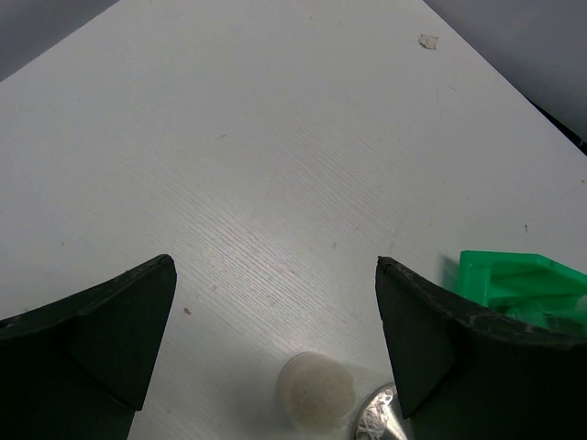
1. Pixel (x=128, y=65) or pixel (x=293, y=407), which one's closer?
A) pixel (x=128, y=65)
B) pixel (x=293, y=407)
B)
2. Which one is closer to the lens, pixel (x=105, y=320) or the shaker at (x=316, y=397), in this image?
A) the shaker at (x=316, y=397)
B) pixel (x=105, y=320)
B)
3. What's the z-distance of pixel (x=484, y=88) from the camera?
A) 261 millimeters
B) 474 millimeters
B)
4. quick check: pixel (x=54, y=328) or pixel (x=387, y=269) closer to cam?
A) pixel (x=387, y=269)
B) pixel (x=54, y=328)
B)
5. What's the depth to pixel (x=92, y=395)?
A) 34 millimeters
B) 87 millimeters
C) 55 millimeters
B)
